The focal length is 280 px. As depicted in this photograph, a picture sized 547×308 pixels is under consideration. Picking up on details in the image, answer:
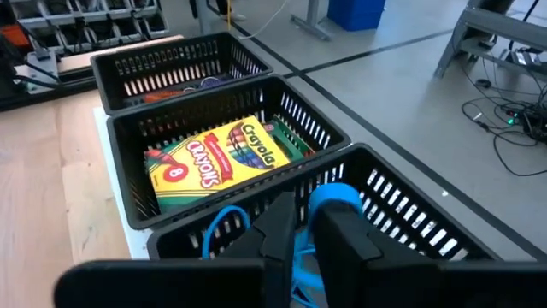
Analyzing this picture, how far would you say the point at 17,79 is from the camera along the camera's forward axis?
52.5 centimetres

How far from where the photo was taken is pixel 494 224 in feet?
4.389

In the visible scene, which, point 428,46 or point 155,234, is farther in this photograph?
point 428,46

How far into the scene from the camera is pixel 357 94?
6.983 ft

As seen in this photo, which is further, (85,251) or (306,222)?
(85,251)

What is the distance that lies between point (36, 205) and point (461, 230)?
0.488 m

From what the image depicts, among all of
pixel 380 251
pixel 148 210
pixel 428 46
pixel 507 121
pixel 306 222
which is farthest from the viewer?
pixel 428 46

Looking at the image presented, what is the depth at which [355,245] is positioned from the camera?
0.209 feet

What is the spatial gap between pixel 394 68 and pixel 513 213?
150.0cm

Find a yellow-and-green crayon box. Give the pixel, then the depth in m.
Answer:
[214, 162], 0.210 m

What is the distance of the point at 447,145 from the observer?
1737 mm

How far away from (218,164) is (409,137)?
72.14 inches

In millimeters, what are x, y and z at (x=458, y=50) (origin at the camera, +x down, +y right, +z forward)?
(-870, 1529, 2272)

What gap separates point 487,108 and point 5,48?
102.31 inches

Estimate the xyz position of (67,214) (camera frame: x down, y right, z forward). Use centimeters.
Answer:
(7.9, -28.0, 36.8)

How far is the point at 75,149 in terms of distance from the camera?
454mm

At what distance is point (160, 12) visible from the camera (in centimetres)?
203.4

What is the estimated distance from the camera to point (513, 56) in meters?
2.087
